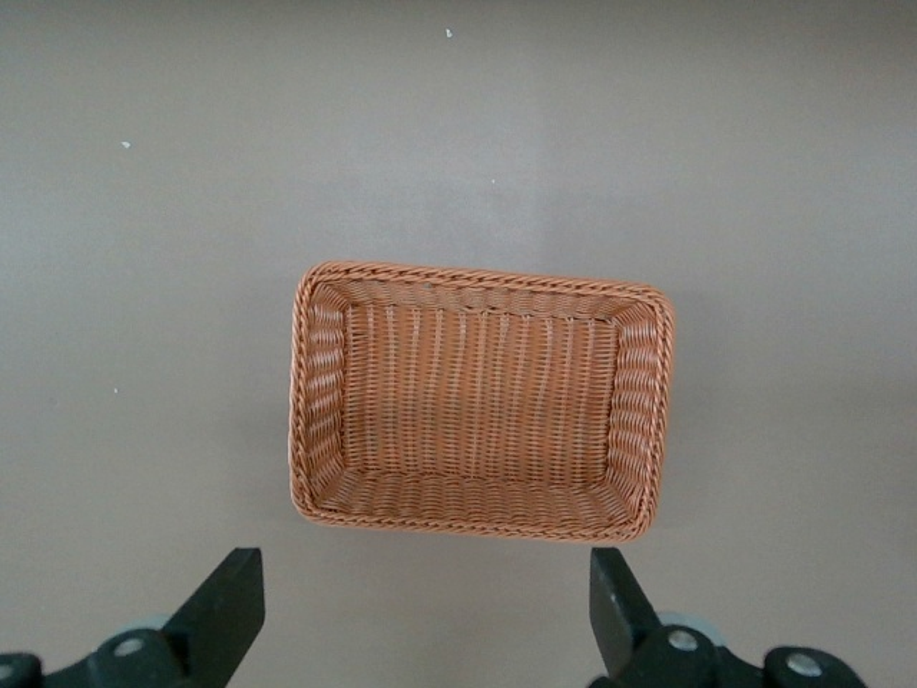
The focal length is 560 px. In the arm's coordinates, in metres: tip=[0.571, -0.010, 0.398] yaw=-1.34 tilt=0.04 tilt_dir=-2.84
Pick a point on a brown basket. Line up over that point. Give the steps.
Brown basket: at (308, 416)
Going straight down, the gripper lands at: (451, 360)
Error right in the image ≈ -0.131 m
Error up in the image ≈ -0.041 m
Image right, in the arm's axes = (cos(yaw), sin(yaw)) = (cos(-1.34), sin(-1.34)) = (0.229, -0.973)
Image up, in the arm's axes = (-sin(yaw), cos(yaw)) = (0.973, 0.229)
Move = error right × image right + error up × image up = -0.131 × (0.229, -0.973) + (-0.041) × (0.973, 0.229) = (-0.070, 0.118) m
Target = tip + move = (0.571, -0.010) + (-0.070, 0.118) = (0.501, 0.108) m
Length of the move = √((-0.070)² + 0.118²) = 0.137 m
Lined up already (within 0.02 m)? 0.137 ≥ 0.02, so no
